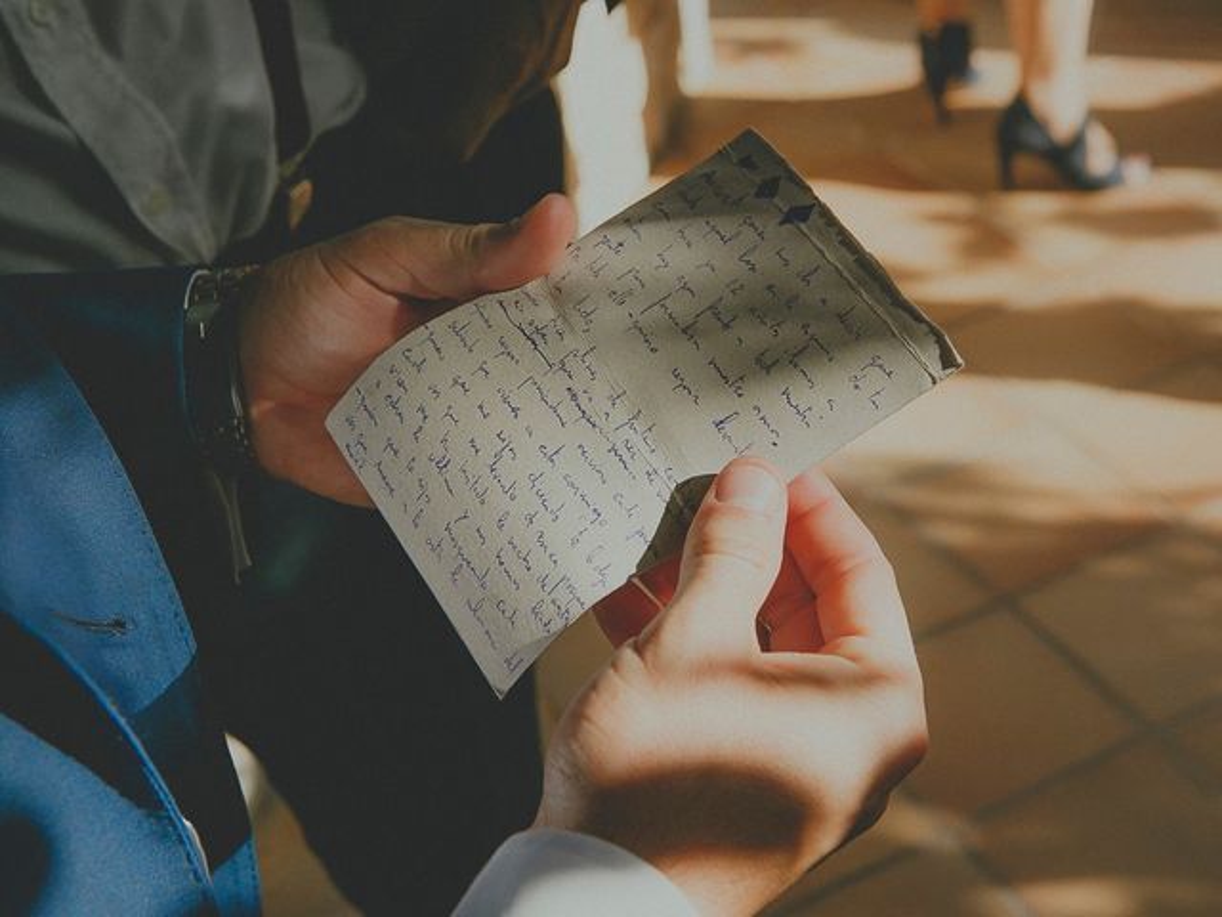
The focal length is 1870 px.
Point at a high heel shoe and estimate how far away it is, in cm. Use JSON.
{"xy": [1049, 149], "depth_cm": 244.0}
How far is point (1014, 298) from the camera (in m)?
2.304
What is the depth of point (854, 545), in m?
1.248
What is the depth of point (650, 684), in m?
1.128
